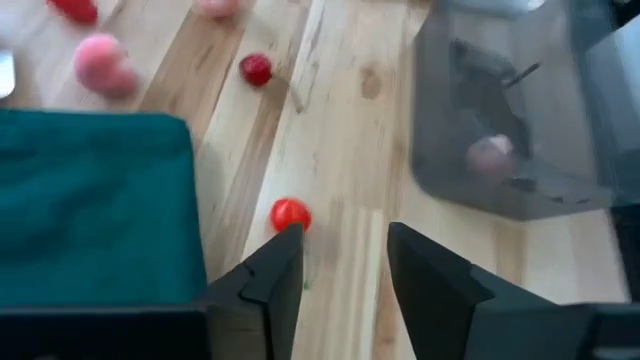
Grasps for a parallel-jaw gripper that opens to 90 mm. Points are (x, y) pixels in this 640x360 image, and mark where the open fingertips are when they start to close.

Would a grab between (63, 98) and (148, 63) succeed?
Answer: Yes

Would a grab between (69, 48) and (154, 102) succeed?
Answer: Yes

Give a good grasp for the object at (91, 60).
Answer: [[59, 87], [152, 69]]

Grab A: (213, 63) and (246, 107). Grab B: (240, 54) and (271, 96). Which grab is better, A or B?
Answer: B

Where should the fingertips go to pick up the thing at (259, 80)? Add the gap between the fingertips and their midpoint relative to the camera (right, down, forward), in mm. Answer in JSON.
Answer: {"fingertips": [[223, 66], [284, 81]], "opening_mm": 44, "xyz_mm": [-49, -80, 237]}

